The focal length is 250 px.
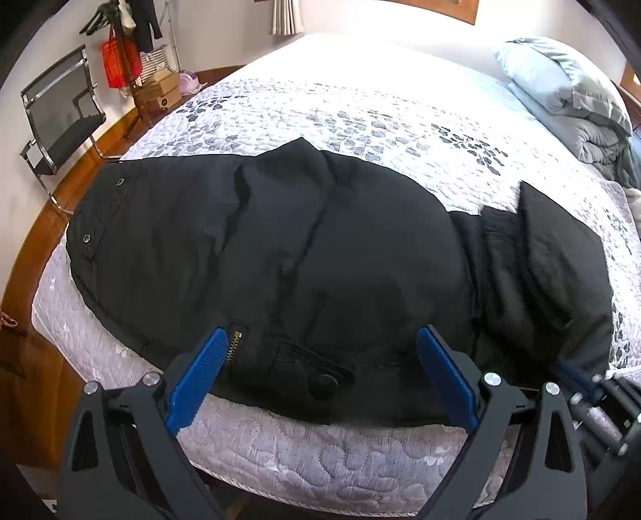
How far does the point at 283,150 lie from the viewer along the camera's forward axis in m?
0.232

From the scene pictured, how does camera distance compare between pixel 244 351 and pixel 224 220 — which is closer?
pixel 244 351

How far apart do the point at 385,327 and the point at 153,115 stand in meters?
2.263

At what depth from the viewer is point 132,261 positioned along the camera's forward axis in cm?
17.5

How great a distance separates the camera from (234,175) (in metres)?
0.220

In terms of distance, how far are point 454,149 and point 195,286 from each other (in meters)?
0.440

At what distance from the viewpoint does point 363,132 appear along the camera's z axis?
35.9 cm

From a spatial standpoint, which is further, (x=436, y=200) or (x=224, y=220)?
(x=436, y=200)

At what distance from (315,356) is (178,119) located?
1.821 feet

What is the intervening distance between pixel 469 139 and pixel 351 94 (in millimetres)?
282

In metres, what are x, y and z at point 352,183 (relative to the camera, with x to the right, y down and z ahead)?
(0.028, -0.072, 0.217)

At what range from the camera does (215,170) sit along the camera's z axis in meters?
0.223

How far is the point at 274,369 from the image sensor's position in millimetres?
149

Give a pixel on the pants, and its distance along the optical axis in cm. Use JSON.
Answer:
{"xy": [281, 248], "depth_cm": 18.1}

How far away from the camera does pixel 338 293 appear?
0.545 ft

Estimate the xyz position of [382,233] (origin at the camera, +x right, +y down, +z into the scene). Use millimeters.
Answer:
(47, -23, 187)

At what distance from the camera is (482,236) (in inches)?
7.69

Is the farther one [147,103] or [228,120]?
[147,103]
